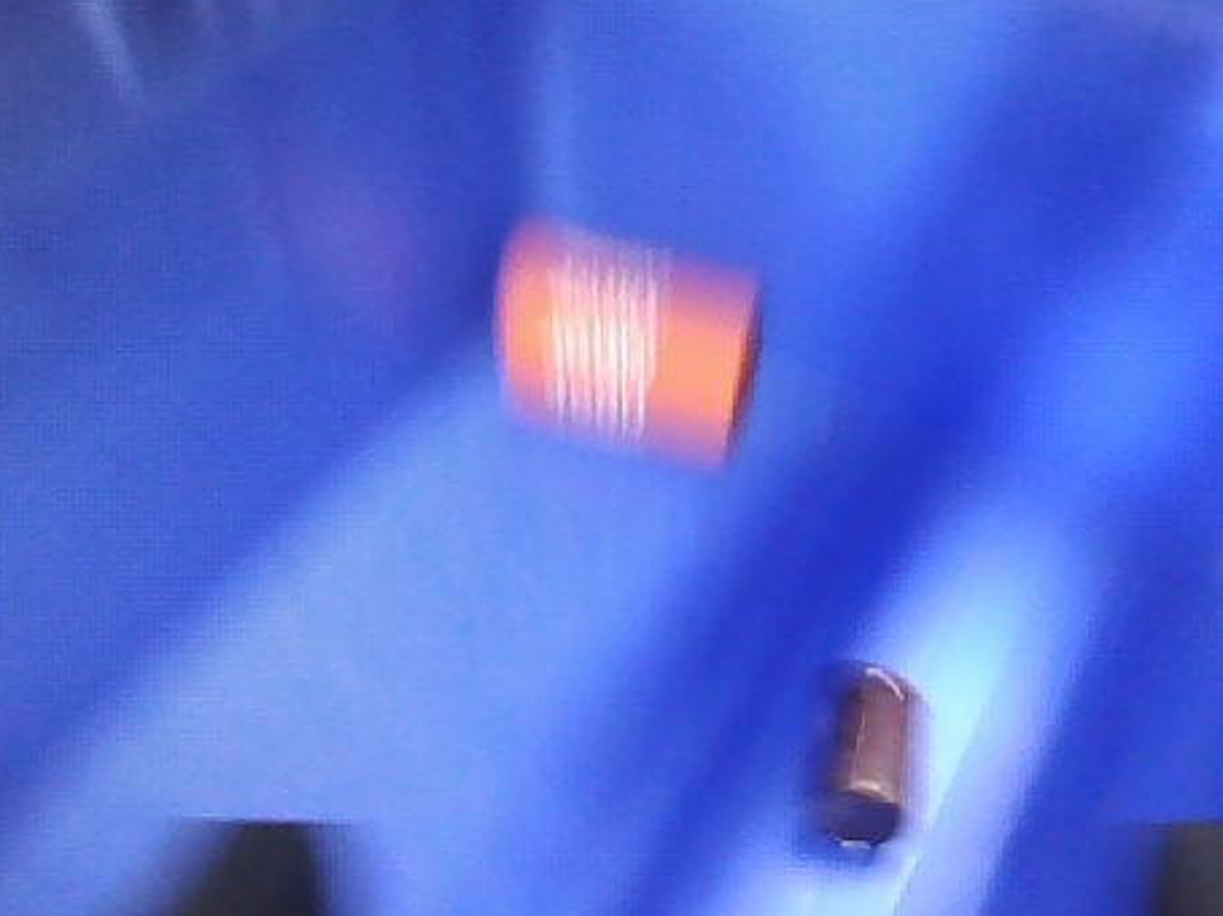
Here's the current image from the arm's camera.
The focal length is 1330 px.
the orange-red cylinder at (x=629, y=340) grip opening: 8.9 cm
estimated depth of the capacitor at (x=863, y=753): 38.0 cm
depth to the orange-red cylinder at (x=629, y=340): 44.8 cm
